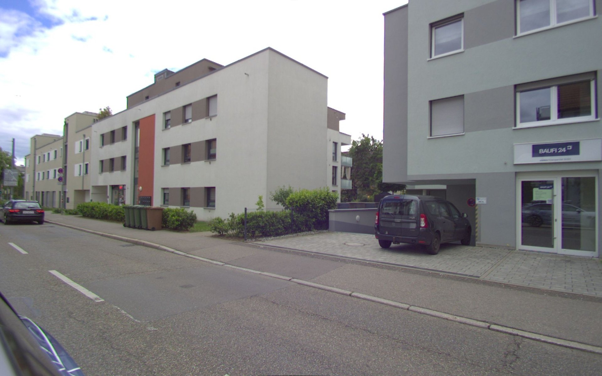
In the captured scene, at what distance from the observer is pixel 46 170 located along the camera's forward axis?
50834mm

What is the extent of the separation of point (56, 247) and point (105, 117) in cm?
2931

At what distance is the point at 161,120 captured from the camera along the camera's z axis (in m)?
24.9

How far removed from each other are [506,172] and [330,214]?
6758 millimetres

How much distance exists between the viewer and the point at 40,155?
178 feet

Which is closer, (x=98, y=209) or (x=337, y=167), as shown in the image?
(x=98, y=209)

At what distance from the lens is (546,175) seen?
361 inches

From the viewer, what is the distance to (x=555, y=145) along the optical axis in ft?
29.1

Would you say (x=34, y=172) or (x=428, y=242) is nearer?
(x=428, y=242)

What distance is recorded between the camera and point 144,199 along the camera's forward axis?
2628 cm

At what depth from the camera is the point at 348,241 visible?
1109 cm

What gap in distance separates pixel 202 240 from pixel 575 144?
11673mm

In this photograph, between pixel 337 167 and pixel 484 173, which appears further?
pixel 337 167

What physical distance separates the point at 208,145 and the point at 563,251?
1847 cm

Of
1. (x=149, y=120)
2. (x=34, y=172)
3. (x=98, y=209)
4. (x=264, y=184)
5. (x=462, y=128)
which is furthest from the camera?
(x=34, y=172)

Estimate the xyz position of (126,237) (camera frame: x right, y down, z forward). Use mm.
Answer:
(-6517, 1884, 11996)

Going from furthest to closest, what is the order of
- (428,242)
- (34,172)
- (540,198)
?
(34,172) > (540,198) > (428,242)

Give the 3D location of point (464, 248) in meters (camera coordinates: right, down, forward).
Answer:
(5.24, 1.86, 9.73)

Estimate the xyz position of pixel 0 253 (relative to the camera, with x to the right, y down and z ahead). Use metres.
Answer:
(-8.14, 1.77, 8.60)

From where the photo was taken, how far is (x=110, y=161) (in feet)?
106

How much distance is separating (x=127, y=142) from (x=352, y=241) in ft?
85.8

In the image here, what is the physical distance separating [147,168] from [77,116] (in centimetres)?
2268

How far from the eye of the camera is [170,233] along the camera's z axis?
524 inches
